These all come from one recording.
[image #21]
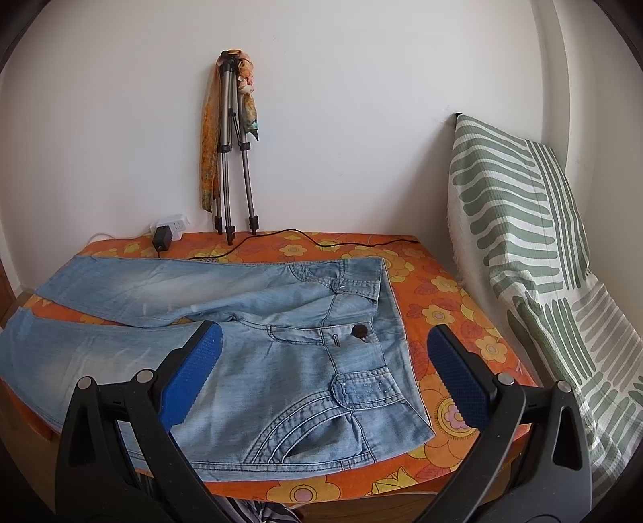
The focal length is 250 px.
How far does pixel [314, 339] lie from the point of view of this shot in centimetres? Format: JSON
{"result_cm": 33.5}
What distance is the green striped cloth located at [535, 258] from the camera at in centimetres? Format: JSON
{"result_cm": 47.5}
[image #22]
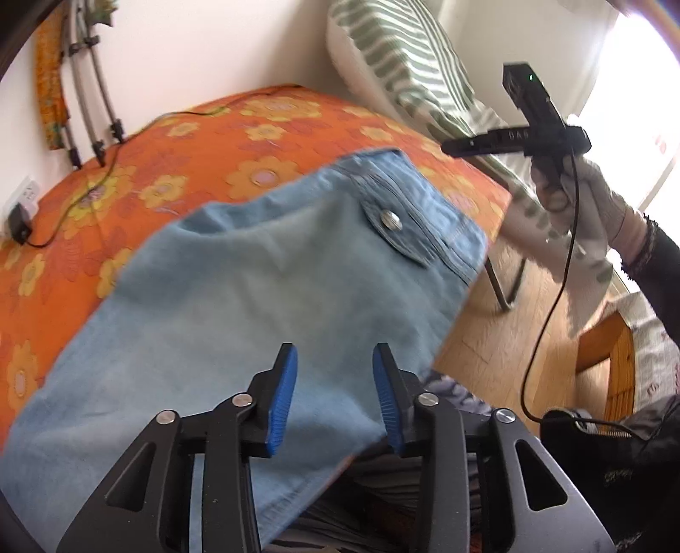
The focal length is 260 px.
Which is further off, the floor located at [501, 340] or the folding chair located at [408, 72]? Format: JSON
{"result": "floor"}
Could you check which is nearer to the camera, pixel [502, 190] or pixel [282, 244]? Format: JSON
{"result": "pixel [282, 244]"}
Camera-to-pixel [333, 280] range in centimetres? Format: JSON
{"result_cm": 21.3}
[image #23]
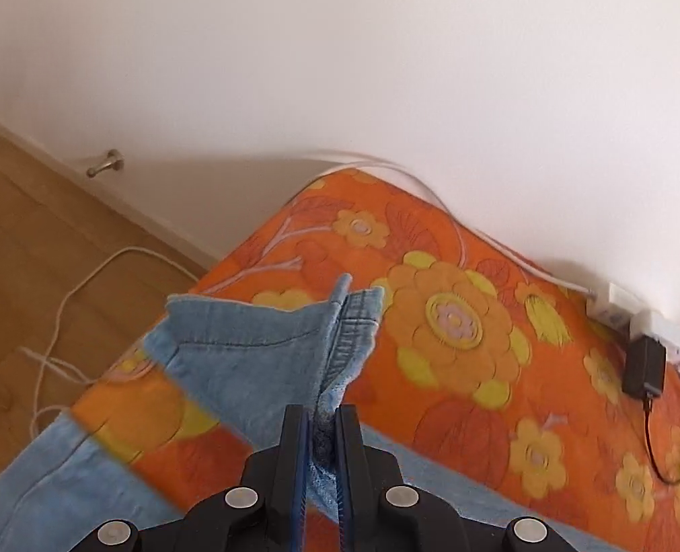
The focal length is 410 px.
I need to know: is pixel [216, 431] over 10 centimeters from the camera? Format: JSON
{"result": true}
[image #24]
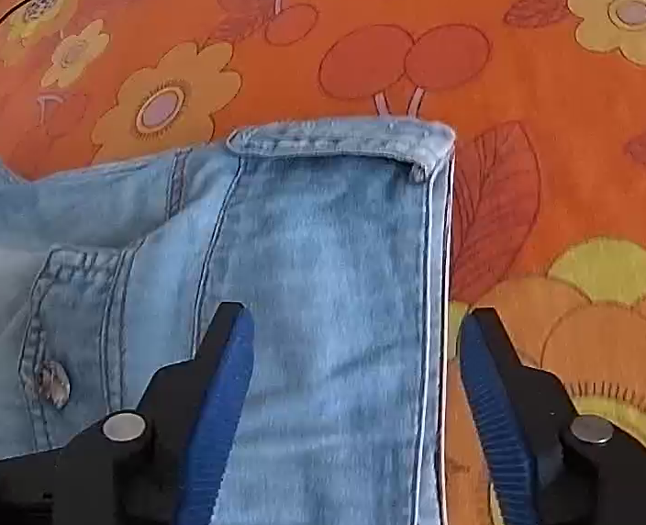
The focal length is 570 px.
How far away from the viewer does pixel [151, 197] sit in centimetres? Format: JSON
{"result_cm": 24.8}
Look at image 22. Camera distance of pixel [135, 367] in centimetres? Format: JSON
{"result_cm": 15.2}
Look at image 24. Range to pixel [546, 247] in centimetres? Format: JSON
{"result_cm": 19.7}
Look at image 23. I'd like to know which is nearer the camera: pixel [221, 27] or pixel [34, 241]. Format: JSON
{"result": "pixel [221, 27]"}
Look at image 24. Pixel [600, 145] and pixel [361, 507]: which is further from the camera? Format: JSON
{"result": "pixel [600, 145]"}
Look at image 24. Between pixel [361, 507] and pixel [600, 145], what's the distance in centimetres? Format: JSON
{"result_cm": 16.3}
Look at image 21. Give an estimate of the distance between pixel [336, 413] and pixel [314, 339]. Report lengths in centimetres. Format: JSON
{"result_cm": 12.3}
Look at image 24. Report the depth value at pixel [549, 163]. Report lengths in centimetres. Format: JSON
{"result_cm": 20.9}
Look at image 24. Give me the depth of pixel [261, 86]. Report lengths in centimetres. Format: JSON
{"result_cm": 28.7}
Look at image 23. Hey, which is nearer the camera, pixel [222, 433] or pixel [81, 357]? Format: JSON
{"result": "pixel [222, 433]"}
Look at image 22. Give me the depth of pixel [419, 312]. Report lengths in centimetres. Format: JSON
{"result_cm": 20.7}
